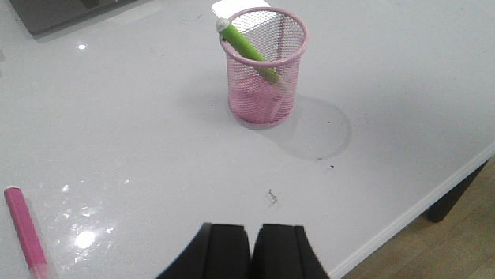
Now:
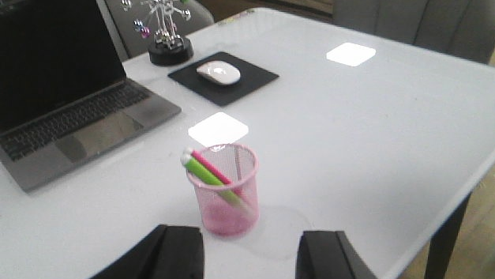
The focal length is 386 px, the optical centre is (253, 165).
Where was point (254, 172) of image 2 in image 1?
[301, 52]
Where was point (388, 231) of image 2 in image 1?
[441, 149]
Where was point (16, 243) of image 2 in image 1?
[19, 91]
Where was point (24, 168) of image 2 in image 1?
[31, 6]
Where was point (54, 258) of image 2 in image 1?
[61, 114]
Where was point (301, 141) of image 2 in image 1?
[357, 27]
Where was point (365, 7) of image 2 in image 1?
out of view
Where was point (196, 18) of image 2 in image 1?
out of view
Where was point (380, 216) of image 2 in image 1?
[435, 131]
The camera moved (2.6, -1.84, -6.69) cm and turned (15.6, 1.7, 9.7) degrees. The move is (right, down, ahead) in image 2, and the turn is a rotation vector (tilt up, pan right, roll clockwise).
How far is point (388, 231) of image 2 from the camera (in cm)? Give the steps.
Match in image 1: (441, 149)
Lens distortion: small
Corrected for the turn = (441, 149) rotated by (-15.6, -1.7, -9.7) degrees = (433, 224)
Shift in x = 433 - 388 = 45 px
Pixels from centre = 433 - 253 = 180 px
Depth = (focal length · move right - pixels from centre · move ahead) / shift = (386 · 2.6 - 180 · (-6.69)) / 45 = (1003.6 - (-1204.2)) / 45 = 2207.8 / 45 = 49.1 cm
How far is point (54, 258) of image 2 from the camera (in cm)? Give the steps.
Match in image 1: (61, 114)
Lens distortion: small
Corrected for the turn = (61, 114) rotated by (-15.6, -1.7, -9.7) degrees = (47, 255)
Shift in x = 47 - 54 = -7 px, too small to triangulate
Depth by eye ≈ 51.2 cm
